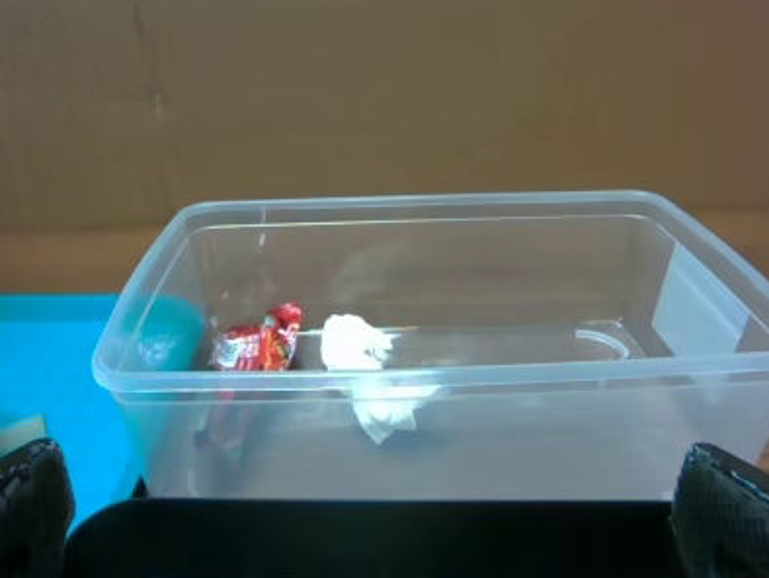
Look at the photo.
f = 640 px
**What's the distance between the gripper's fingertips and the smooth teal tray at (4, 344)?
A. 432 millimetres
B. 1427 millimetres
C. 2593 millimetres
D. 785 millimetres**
A

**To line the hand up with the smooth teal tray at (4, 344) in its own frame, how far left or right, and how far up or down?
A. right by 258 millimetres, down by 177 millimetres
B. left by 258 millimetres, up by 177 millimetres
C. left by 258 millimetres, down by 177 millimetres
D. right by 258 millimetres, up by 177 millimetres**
C

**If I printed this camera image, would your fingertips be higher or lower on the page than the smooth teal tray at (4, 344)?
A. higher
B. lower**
B

